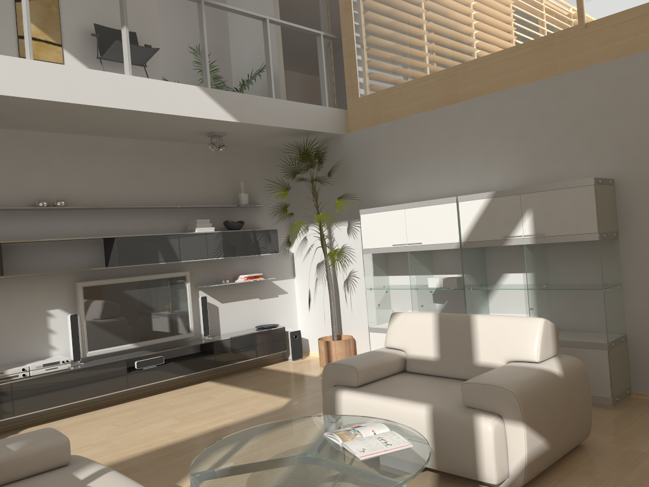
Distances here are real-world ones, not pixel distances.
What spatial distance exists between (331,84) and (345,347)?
3.16m

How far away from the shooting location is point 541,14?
4983 mm

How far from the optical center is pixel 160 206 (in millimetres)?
5949

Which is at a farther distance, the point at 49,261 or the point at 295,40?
the point at 295,40

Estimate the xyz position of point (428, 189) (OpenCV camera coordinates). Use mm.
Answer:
(1075, -562, 5832)

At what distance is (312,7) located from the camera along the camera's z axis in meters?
9.42

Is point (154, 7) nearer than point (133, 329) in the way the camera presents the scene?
No

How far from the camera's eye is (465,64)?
5549 millimetres

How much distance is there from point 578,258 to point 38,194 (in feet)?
16.1

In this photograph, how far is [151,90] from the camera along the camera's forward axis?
4.98m

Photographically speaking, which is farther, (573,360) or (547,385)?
(573,360)

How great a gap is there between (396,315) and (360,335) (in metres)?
2.35

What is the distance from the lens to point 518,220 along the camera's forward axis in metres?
4.71

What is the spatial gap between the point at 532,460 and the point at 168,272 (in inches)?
171

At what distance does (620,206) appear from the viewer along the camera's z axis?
177 inches

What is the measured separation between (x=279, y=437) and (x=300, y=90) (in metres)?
10.8

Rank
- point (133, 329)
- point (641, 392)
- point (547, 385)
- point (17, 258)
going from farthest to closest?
point (133, 329) → point (17, 258) → point (641, 392) → point (547, 385)

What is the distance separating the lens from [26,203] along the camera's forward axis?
5.23 metres

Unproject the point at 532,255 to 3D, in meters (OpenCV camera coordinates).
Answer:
(1.76, 0.10, 4.76)

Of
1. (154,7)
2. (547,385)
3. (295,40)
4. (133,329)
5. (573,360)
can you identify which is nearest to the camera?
(547,385)

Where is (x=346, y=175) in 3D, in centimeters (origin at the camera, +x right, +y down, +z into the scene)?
(27, -81, 665)

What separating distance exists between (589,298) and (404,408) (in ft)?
7.45

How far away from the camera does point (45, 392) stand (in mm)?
4977
